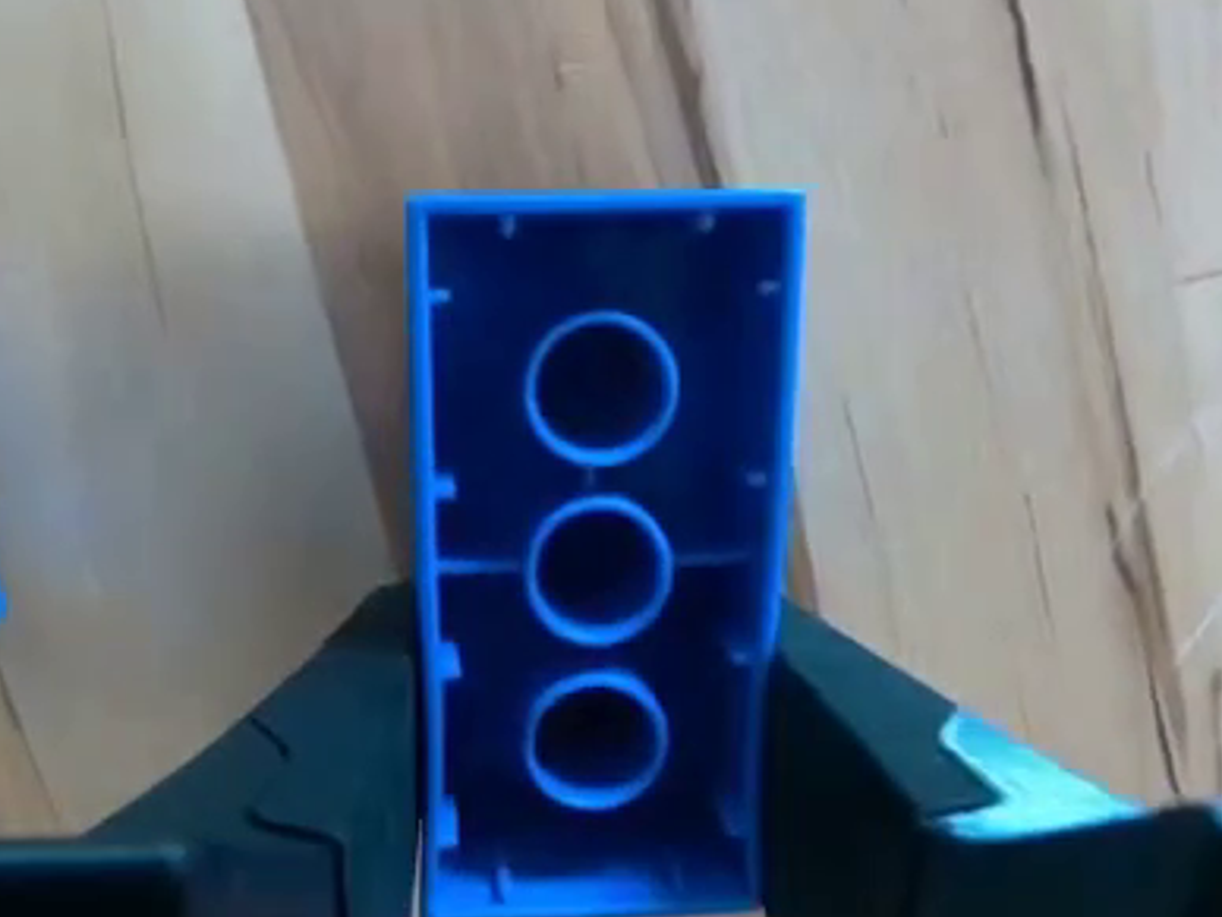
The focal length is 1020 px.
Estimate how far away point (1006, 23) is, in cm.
10.2
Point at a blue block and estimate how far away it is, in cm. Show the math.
Location: (603, 300)
Endpoints: (604, 195), (618, 916)
Size in pixels = sqrt((618 - 604)**2 + (916 - 195)**2) = 721 px
Real size ~ 6.1 cm
Depth = focal length * real size / size in pixels = 1020 * 6.1 / 721 = 8.6 cm
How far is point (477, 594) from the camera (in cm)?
8.8
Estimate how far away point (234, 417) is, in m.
0.108
